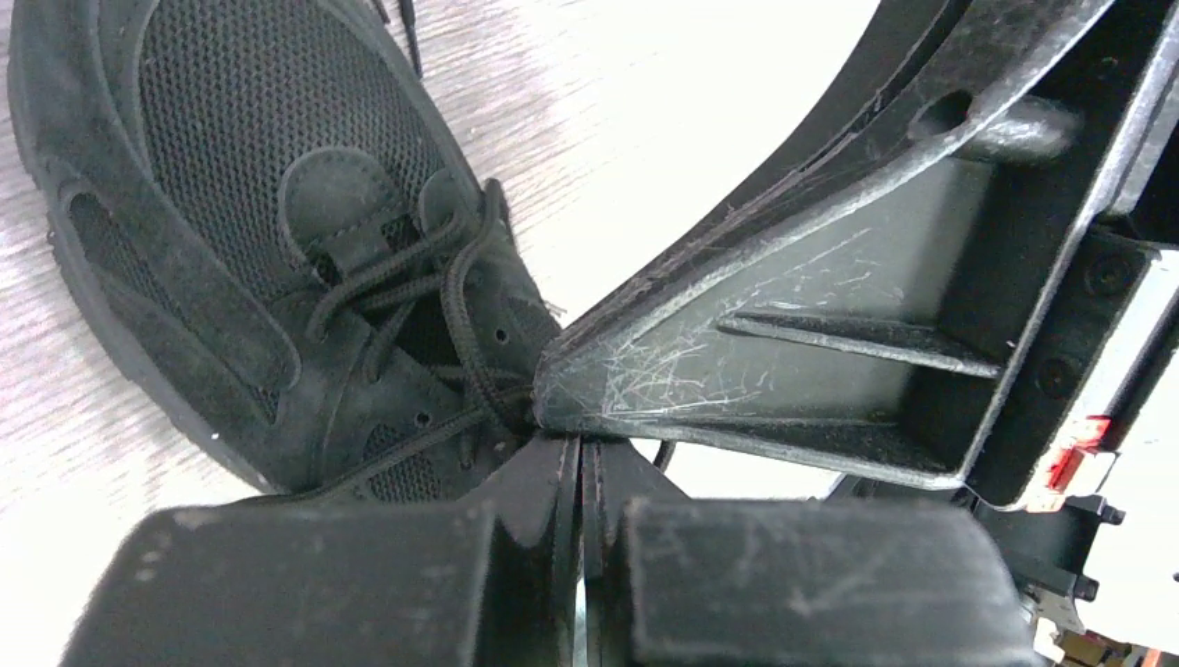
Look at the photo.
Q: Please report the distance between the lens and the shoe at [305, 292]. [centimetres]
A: 13.4 centimeters
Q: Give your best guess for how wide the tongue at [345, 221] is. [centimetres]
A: 2.6 centimeters
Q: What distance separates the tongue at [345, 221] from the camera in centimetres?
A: 13.7 centimeters
